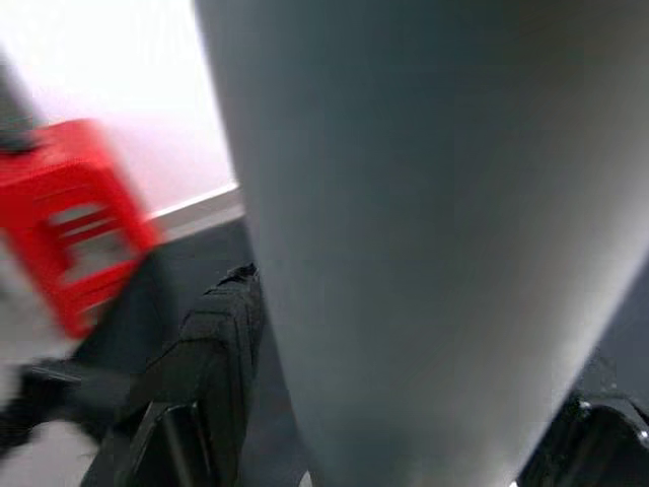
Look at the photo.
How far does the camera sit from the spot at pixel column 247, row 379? 7.9 cm
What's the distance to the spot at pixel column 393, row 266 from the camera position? 4.4 cm
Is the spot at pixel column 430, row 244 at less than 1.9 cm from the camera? No
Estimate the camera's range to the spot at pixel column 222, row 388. 6.7 cm
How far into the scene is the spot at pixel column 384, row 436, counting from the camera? 5.9 cm
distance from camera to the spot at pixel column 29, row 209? 80.2 cm
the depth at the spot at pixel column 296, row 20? 3.5 cm
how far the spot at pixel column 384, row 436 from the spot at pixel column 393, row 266 3.0 cm
